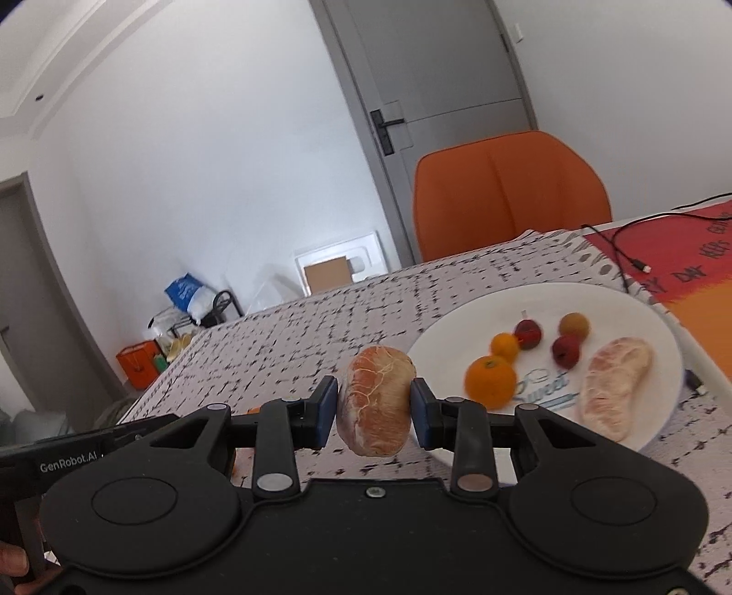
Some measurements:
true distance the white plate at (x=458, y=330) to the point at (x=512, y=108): 5ft.
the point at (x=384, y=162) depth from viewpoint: 5ft.
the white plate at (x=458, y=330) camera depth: 1ft.
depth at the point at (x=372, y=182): 5ft.
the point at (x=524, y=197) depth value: 2ft.
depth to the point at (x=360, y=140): 5ft.
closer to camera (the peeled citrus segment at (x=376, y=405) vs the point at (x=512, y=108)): The peeled citrus segment at (x=376, y=405).
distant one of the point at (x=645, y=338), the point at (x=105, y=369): The point at (x=105, y=369).
